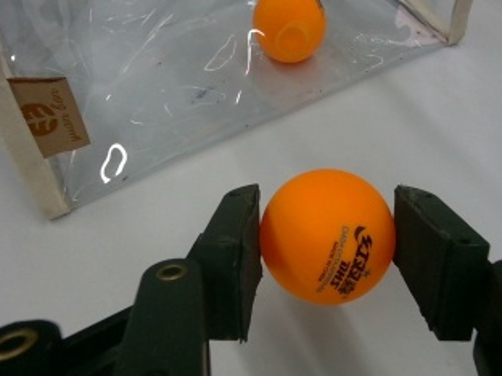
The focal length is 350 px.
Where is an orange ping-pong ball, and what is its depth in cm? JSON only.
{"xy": [329, 235], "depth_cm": 7.4}
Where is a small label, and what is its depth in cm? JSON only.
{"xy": [45, 114], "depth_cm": 13.0}
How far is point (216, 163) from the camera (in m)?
0.169
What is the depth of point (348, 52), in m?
0.214
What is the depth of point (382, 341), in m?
0.132
